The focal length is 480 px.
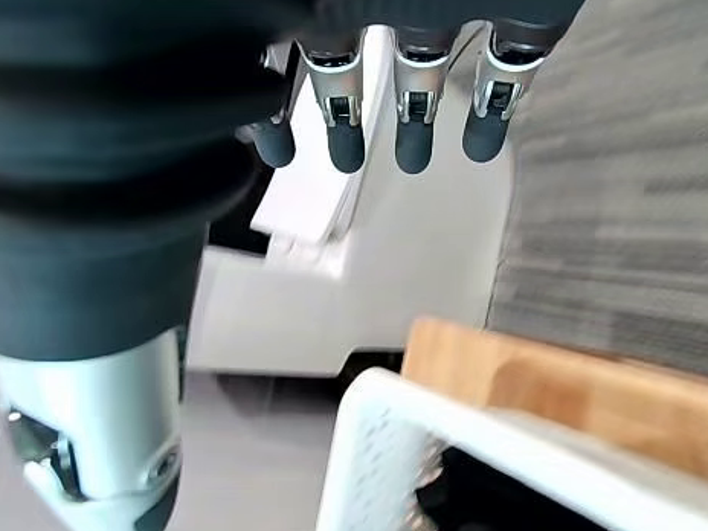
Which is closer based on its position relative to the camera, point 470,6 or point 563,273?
point 470,6

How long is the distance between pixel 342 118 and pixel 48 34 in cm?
13.4

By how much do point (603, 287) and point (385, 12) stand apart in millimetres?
827

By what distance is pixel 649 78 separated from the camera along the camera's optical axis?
784 mm

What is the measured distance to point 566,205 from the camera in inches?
34.75

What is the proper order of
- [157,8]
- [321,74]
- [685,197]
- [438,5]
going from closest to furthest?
1. [157,8]
2. [438,5]
3. [321,74]
4. [685,197]

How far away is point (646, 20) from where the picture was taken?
0.803 meters

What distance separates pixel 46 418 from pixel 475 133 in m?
0.159

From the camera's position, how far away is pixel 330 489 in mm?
284

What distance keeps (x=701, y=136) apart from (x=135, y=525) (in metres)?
0.862

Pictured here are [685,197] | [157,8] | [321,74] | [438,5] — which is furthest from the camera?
[685,197]

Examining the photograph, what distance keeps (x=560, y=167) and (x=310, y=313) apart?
0.558m

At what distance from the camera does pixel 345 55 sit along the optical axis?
0.446ft

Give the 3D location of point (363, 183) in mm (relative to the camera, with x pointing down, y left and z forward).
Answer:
(-123, -15, 726)

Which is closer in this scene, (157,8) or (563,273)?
(157,8)

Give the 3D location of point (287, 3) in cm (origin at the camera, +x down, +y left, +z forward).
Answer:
(-3.0, 0.8, 5.6)

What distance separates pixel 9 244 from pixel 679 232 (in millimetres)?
838

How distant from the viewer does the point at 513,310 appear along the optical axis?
0.892 metres

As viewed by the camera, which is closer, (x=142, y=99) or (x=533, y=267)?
(x=142, y=99)

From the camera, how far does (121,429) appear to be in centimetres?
6.9

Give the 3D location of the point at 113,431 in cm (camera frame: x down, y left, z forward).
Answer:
(2.3, 3.3, 6.9)

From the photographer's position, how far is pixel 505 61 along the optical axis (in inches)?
5.39

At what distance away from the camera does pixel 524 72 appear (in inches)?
5.59
